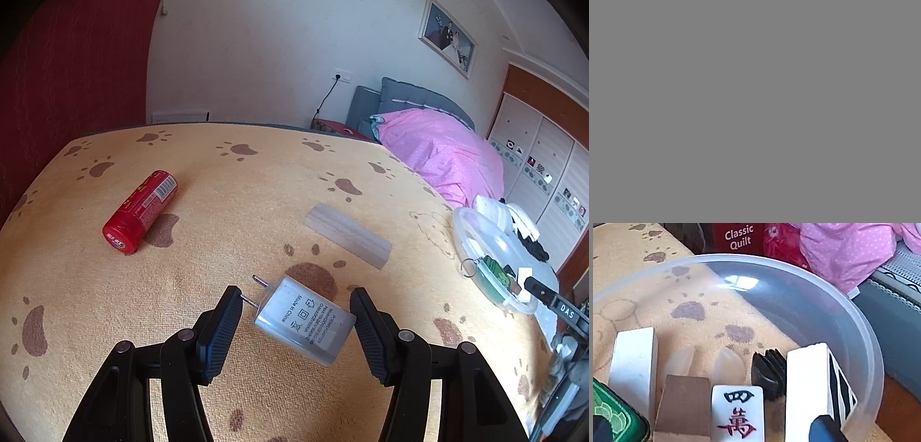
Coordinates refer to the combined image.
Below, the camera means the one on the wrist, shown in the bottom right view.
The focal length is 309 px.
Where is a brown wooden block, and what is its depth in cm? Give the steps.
Location: (684, 416)
Edges: (657, 412), (710, 417)
Apparent span = √((710 - 657)² + (417 - 412)²) = 53 px
True span ≈ 2.7 cm
Depth = focal length × true span / apparent span = 309 × 2.7 / 53 = 15.7 cm
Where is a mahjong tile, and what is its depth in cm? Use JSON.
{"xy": [739, 421], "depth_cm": 15.7}
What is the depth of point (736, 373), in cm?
21.0
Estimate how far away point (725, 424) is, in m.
0.16
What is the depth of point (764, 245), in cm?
144.4
